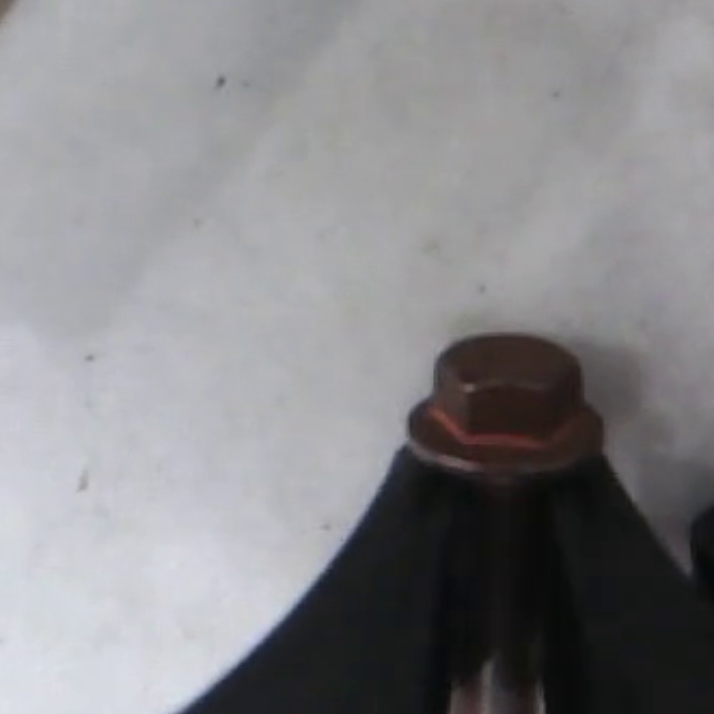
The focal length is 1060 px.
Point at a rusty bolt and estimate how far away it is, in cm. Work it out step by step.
Location: (507, 415)
Endpoints: (419, 406), (587, 406)
Span in pixels = 587 − 419 = 168 px
Actual span ≈ 1.7 cm
Depth = focal length × actual span / span in pixels = 1060 × 1.7 / 168 = 10.7 cm
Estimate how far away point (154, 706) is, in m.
0.131
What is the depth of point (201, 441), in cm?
12.4
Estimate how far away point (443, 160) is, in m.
0.117
